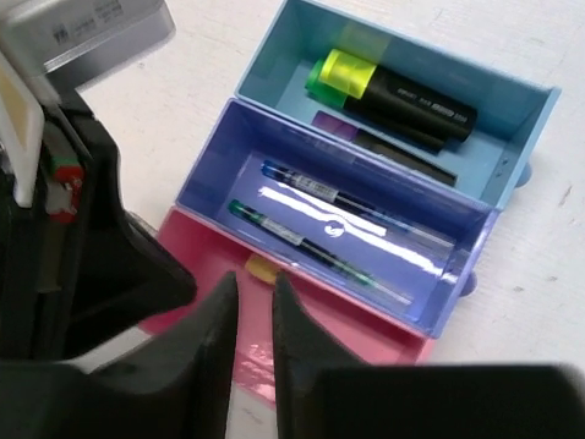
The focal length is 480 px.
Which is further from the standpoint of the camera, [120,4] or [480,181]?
[480,181]

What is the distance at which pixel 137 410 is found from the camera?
0.143 ft

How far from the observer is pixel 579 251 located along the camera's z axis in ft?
1.02

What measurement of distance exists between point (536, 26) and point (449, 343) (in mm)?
227

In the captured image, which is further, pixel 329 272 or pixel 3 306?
pixel 329 272

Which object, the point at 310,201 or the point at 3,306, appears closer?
the point at 3,306

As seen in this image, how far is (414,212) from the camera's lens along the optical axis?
12.56 inches

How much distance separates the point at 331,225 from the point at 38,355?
209mm

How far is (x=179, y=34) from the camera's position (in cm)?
38.7

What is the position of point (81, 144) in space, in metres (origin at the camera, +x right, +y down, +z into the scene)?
(-0.065, -0.023, 0.145)

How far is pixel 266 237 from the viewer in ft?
1.11

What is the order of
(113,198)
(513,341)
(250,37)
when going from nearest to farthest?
(113,198) → (513,341) → (250,37)

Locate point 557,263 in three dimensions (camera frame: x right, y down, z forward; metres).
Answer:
(0.170, 0.028, 0.311)

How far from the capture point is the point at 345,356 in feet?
0.28

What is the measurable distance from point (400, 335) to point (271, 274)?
94mm

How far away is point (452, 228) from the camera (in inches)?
12.21

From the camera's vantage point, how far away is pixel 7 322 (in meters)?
0.15

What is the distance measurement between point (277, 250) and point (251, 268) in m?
0.03

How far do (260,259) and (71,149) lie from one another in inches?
7.32

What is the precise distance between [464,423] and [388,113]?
0.30 meters

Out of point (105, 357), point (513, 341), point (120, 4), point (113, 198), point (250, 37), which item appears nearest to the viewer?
point (120, 4)

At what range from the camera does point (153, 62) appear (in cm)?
38.6

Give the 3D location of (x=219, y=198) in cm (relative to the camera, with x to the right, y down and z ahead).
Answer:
(-5.2, -1.5, 34.0)
